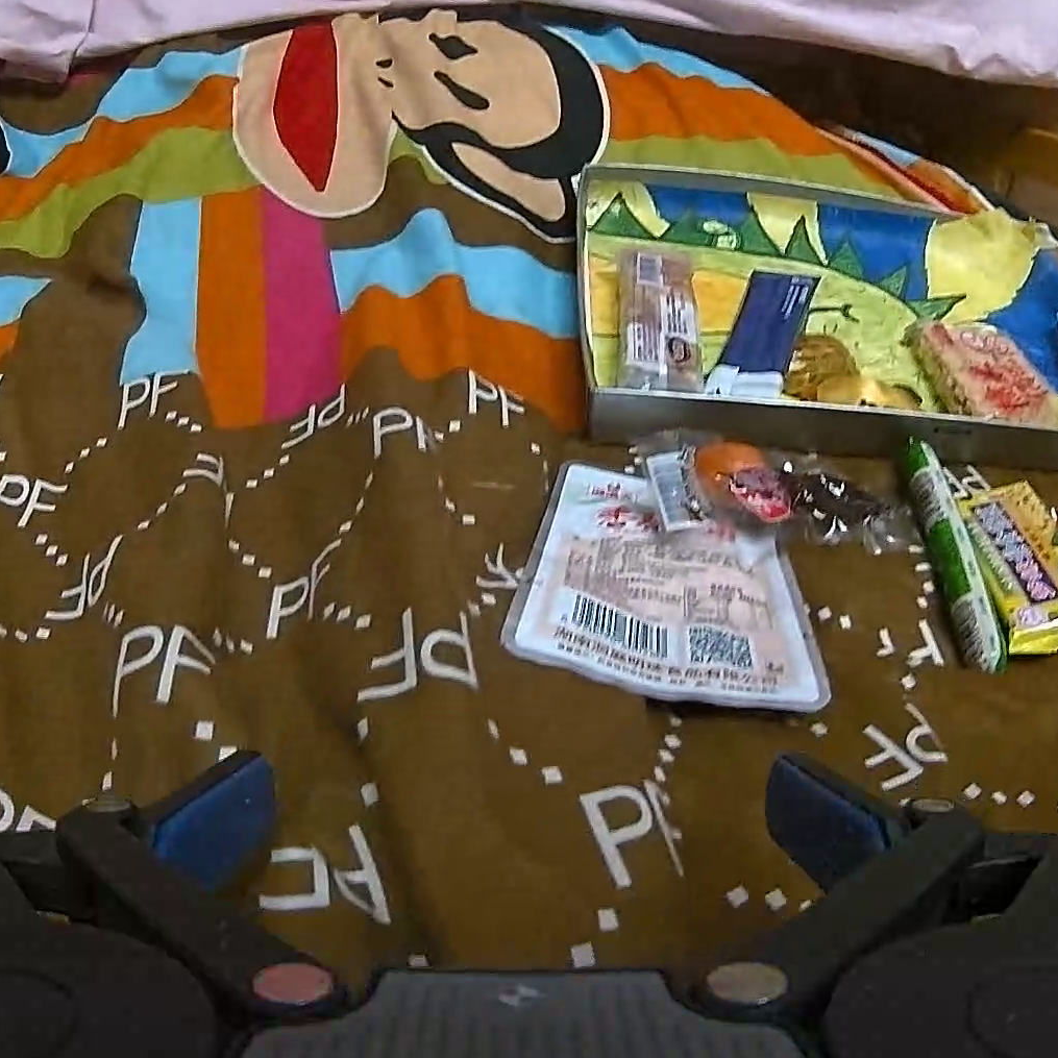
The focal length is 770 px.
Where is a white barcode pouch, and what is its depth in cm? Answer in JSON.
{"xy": [667, 604], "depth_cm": 25.6}
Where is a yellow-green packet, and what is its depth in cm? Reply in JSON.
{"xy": [1036, 567], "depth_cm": 26.8}
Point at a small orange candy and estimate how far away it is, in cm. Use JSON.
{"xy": [728, 463], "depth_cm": 30.3}
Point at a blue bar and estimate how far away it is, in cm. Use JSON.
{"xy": [765, 318], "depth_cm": 41.4}
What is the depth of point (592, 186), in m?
0.490
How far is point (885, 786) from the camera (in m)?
0.192
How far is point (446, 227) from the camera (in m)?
0.391
